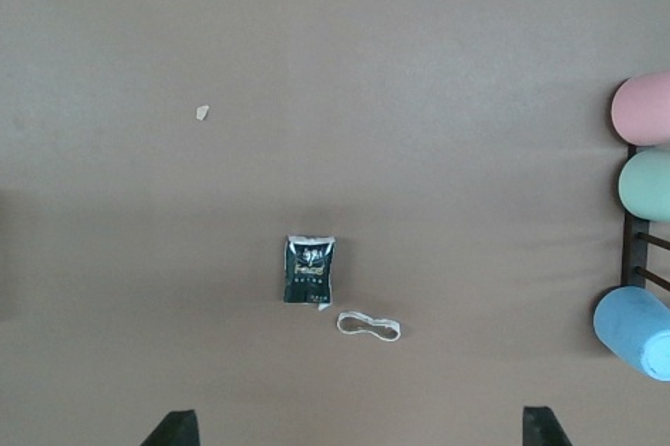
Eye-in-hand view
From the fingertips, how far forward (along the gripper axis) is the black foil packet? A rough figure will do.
About 44cm.

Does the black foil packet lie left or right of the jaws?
Left.

